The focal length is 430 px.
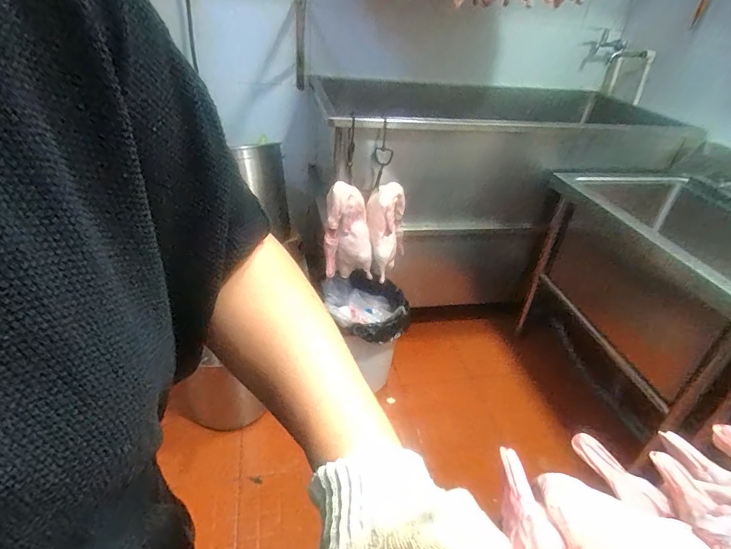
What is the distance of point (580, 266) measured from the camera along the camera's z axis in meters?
1.57

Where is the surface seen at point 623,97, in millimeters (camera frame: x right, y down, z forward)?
(1147, -786, 1916)

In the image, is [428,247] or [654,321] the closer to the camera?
[654,321]

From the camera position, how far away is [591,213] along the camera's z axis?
1.41 m

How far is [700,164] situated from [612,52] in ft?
2.00

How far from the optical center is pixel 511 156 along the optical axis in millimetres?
1486

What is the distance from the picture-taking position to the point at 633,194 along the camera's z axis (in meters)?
1.63

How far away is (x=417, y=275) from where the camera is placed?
1.79m

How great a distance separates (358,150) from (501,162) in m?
0.50

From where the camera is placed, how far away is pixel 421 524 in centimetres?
19.1

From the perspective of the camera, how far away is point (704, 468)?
0.50 meters

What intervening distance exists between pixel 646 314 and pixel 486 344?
58.8 centimetres

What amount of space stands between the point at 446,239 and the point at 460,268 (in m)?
0.17

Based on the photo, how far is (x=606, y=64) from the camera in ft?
6.18

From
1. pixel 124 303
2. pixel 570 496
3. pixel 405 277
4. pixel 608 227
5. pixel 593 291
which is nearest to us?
pixel 124 303

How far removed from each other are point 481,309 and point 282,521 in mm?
1121

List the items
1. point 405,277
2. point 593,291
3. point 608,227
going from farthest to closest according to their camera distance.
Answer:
point 405,277 > point 593,291 > point 608,227

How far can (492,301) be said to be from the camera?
1.84 meters

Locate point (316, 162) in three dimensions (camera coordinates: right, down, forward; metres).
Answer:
(-0.224, -0.519, 1.994)

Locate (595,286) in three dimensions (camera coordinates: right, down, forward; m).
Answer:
(0.829, 0.043, 1.556)

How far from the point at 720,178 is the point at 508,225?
2.209ft

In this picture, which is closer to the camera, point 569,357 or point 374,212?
point 374,212
